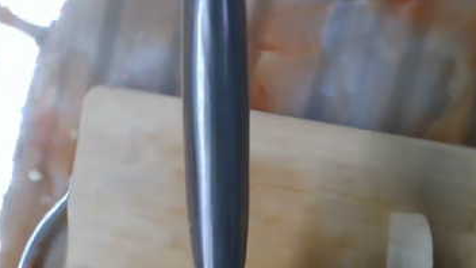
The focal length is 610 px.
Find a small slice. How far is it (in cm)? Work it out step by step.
Position in the image: (410, 236)
Opposite edges: (389, 246), (432, 250)
Span in the image = √((432 − 389)² + (250 − 246)²) = 43 px
Real span ≈ 1.9 cm
Distance from the camera = focal length × real span ÷ span in the image = 610 × 1.9 ÷ 43 = 27.0 cm
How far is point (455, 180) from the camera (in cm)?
29.3
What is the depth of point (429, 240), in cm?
27.5
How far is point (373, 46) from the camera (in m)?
0.312
